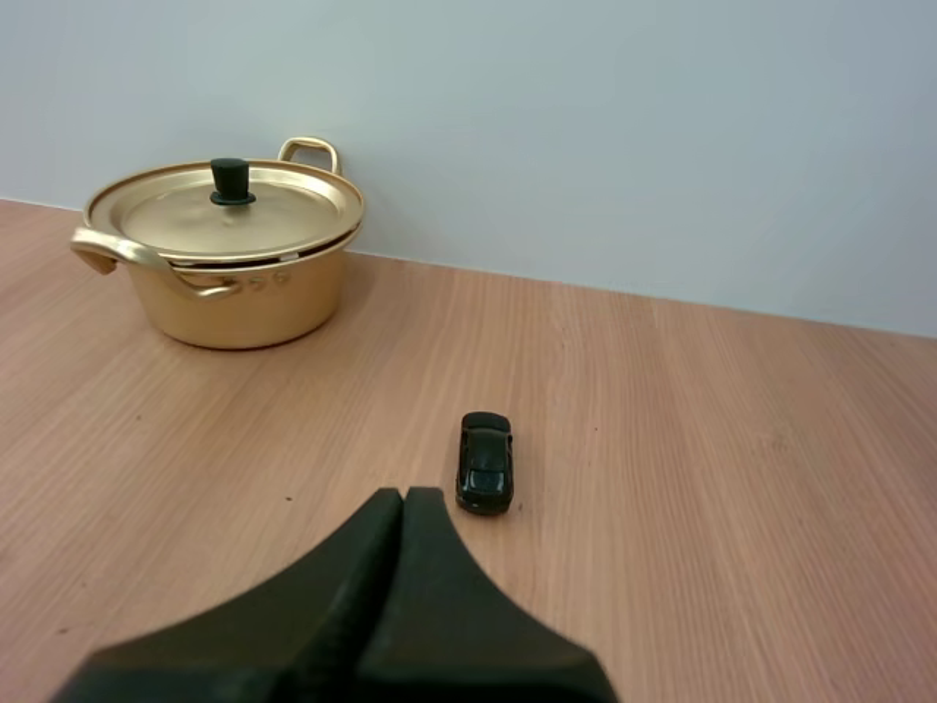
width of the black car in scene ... 0.026 m.
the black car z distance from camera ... 0.273 m.
